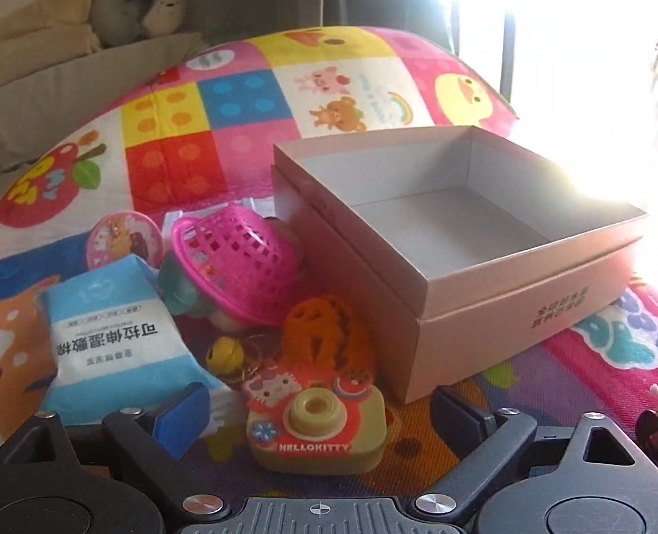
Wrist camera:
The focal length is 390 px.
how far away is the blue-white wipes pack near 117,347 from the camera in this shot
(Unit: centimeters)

14.3 cm

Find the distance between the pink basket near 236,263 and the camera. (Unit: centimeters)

18.4 cm

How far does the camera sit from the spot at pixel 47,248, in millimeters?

305 mm

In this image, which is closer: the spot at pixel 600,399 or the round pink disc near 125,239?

the spot at pixel 600,399

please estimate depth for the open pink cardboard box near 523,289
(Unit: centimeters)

16.2 cm

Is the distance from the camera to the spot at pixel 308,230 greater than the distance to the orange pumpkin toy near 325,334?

yes

